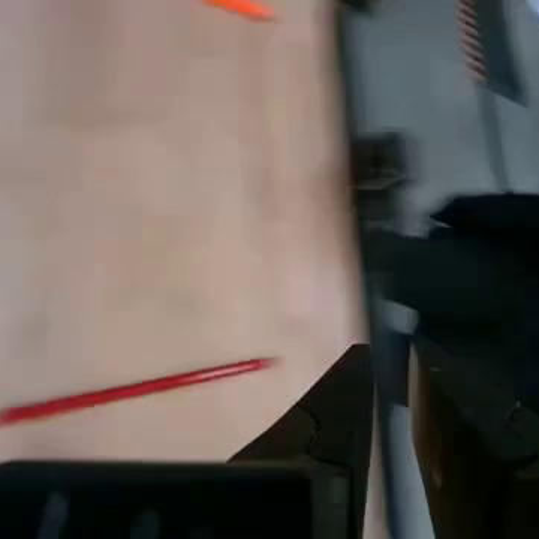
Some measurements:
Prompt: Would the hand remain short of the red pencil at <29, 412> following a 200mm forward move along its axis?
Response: no

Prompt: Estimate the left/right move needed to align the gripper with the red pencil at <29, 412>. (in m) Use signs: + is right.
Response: -0.171

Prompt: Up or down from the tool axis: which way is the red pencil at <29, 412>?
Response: down

